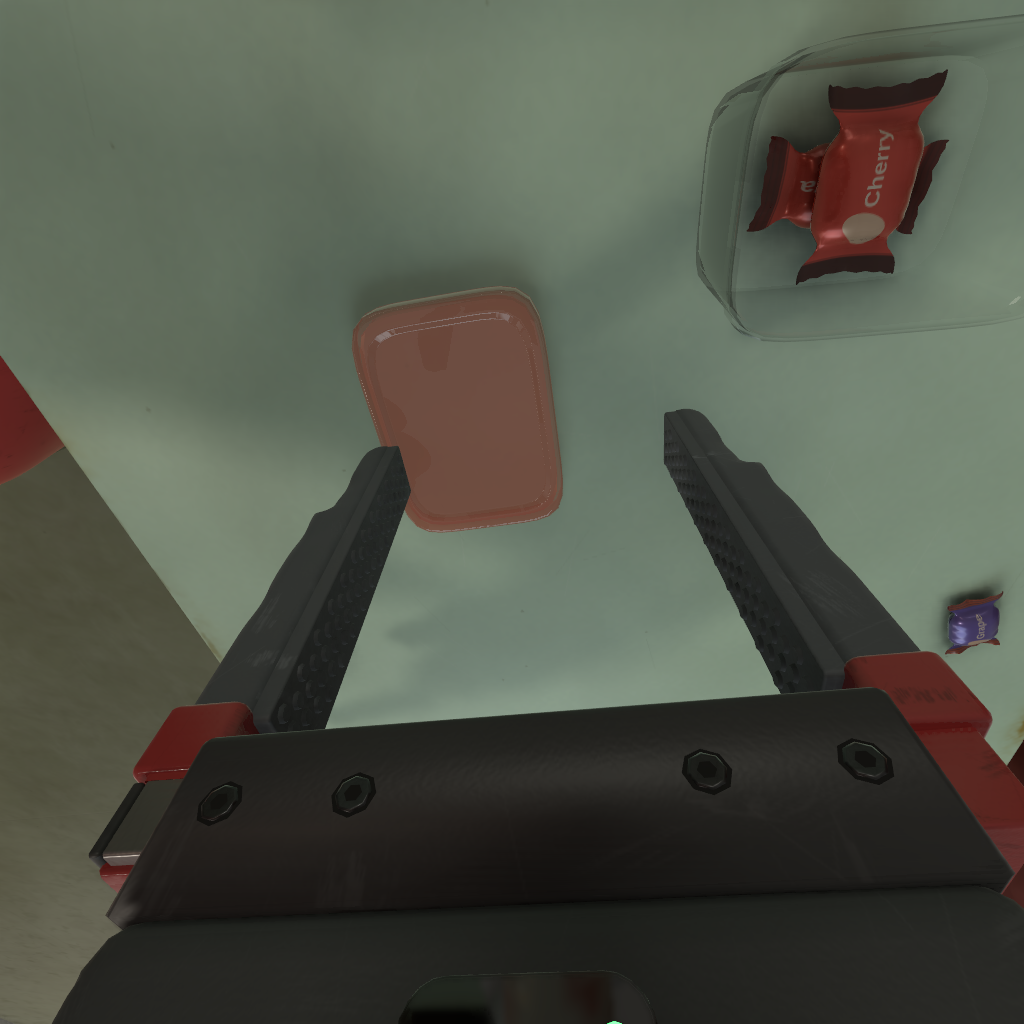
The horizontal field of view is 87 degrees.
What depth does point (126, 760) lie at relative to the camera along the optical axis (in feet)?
3.281

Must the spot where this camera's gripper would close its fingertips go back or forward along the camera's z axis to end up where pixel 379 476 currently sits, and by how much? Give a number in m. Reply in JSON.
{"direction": "back", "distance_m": 0.019}

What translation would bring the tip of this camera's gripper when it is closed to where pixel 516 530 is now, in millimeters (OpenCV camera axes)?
(-4, 27, 93)

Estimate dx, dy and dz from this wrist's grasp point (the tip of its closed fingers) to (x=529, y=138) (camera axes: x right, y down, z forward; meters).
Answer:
(-0.001, -0.101, 0.004)

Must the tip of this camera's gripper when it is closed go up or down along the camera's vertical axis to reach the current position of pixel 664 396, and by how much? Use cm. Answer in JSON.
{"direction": "up", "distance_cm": 2.9}

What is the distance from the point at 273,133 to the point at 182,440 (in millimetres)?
129

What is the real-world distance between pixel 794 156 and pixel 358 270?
0.148 metres

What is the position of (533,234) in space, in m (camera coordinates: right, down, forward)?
(0.008, -0.097, 0.187)

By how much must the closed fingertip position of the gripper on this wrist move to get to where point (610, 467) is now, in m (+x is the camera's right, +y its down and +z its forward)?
(0.038, -0.002, 0.073)

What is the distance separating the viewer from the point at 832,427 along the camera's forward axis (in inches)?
8.97

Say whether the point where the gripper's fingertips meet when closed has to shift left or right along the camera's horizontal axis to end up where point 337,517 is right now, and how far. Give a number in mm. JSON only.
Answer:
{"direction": "left", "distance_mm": 49}

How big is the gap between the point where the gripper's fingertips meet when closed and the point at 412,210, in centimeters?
9.5

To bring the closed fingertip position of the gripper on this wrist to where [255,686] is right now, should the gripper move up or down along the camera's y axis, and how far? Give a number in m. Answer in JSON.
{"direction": "down", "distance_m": 0.046}

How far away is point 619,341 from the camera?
208 millimetres

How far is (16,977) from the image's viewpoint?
1721 millimetres

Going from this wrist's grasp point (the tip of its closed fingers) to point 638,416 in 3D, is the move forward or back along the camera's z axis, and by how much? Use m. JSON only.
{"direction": "forward", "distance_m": 0.059}

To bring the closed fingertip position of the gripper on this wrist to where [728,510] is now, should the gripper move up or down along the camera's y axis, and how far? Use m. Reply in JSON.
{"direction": "down", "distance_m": 0.018}

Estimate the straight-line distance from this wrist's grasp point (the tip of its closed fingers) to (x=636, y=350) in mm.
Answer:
75

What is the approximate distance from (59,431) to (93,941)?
2077mm

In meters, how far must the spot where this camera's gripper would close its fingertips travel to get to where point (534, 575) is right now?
0.121
